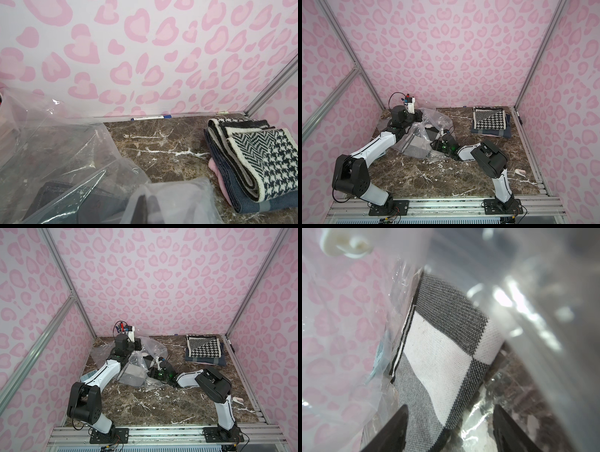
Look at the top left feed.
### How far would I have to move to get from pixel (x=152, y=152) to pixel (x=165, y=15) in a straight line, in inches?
I get 12.0 in.

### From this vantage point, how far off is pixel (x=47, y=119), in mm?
Pixel (x=47, y=119) sits about 404 mm away.

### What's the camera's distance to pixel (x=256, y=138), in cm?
Looks like 45.7 cm.

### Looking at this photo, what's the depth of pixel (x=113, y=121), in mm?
The camera is 471 mm from pixel (x=113, y=121).

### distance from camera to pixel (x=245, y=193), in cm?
About 39.3 cm from the camera.

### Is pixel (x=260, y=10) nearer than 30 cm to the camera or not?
no

